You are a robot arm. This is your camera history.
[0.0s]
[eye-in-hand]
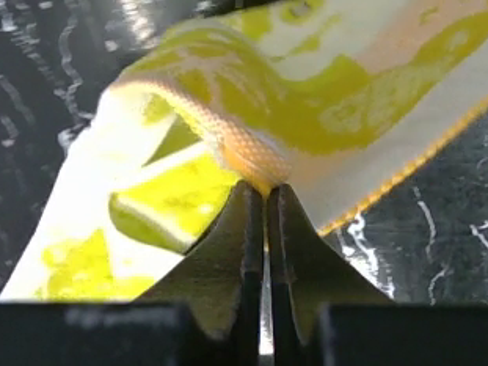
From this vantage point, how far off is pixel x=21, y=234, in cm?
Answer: 51.3 cm
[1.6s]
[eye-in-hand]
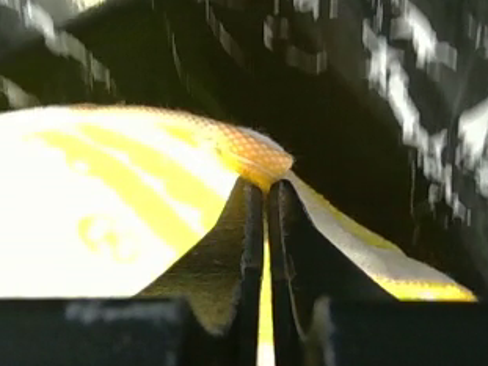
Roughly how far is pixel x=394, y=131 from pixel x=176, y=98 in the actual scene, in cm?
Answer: 7.9 cm
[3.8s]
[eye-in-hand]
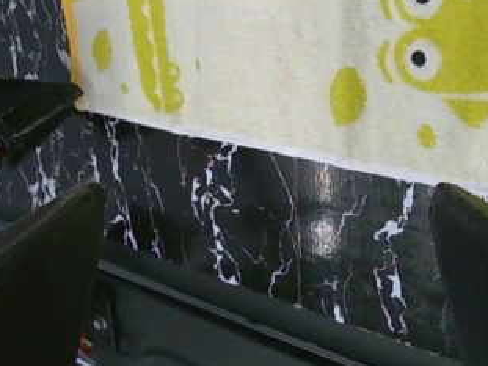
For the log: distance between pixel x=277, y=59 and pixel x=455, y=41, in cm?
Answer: 12.7 cm
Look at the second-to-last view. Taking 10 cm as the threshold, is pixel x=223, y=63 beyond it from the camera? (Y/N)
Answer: Y
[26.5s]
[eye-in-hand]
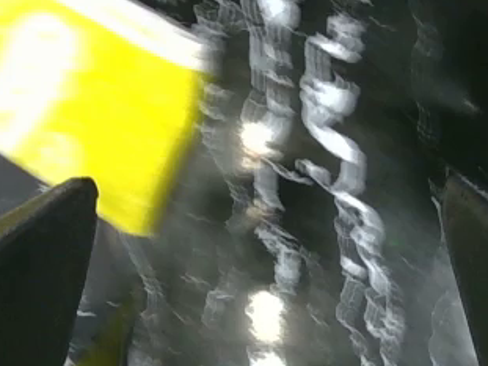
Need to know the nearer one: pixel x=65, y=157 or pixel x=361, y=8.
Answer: pixel x=361, y=8
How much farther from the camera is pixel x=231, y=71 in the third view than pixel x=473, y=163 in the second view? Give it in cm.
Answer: 22.7 cm
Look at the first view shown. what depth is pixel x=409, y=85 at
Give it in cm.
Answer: 22.5 cm
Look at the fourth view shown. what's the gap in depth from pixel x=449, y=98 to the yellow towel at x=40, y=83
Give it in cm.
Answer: 8.0 cm
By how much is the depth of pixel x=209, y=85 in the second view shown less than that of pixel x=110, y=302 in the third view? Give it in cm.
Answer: 42.1 cm
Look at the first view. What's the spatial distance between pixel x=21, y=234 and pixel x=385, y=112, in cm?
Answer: 38.1 cm
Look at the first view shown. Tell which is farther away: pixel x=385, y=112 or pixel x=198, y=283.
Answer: pixel x=385, y=112
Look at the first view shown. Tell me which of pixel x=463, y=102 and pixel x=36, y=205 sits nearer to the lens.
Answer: pixel x=463, y=102
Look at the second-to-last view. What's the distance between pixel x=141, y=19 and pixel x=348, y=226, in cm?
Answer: 23.5 cm
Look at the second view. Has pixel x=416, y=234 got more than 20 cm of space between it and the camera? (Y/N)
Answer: Y
